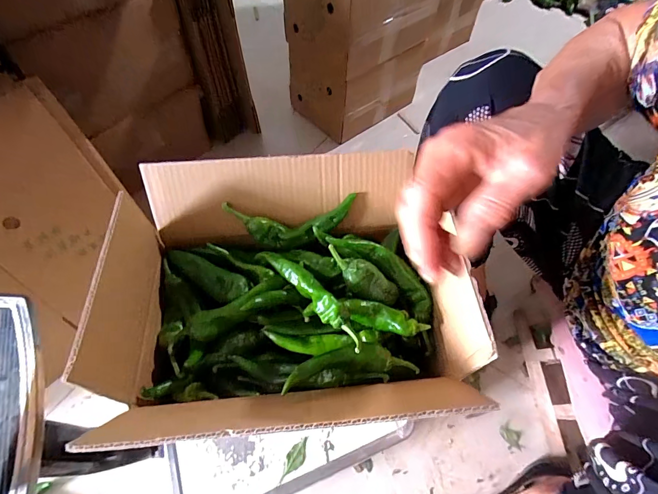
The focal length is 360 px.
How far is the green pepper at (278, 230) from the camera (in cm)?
39.4
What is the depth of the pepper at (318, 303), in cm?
32.9
